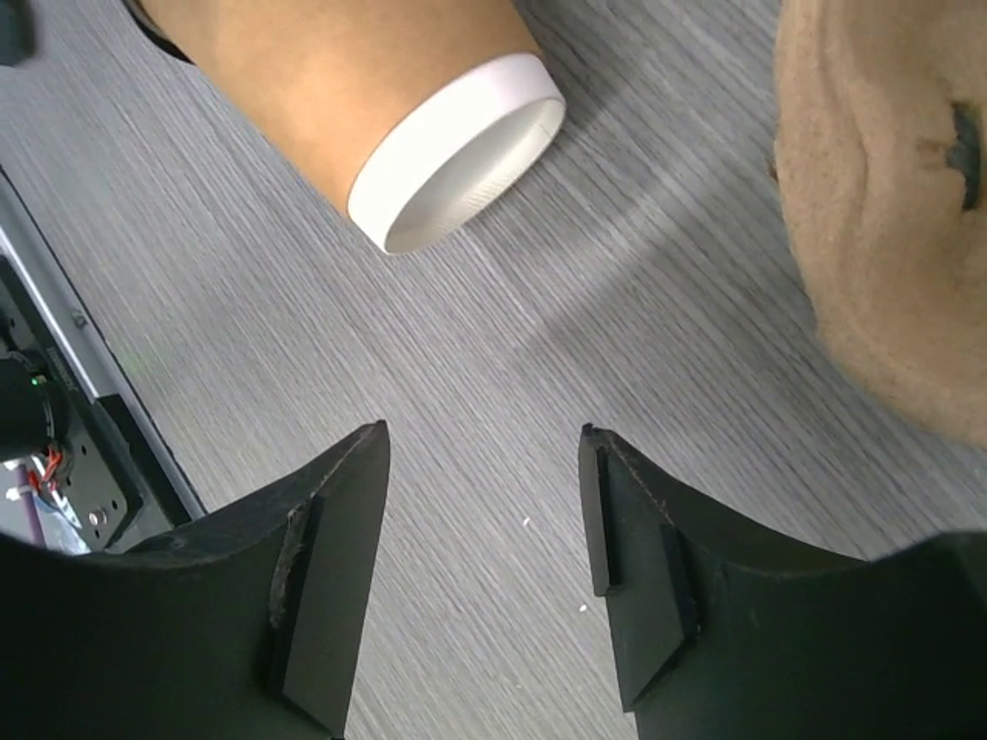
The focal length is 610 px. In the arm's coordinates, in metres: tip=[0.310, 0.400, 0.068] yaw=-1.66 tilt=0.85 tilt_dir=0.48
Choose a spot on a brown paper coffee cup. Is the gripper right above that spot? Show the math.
Brown paper coffee cup: at (412, 108)
Going straight down, the gripper lands at: (570, 401)
Error right in the picture ≈ -0.010 m
Error up in the picture ≈ 0.076 m
Picture right, in the arm's axes = (cos(yaw), sin(yaw)) = (cos(-1.66), sin(-1.66)) = (-0.089, -0.996)
Picture up, in the arm's axes = (-sin(yaw), cos(yaw)) = (0.996, -0.089)
Move = error right × picture right + error up × picture up = -0.010 × (-0.089, -0.996) + 0.076 × (0.996, -0.089) = (0.077, 0.003) m
Target = tip + move = (0.310, 0.400) + (0.077, 0.003) = (0.387, 0.403) m
Length of the move = √(0.077² + 0.003²) = 0.077 m
Lined up (within 0.02 m)? 0.077 ≥ 0.02, so no
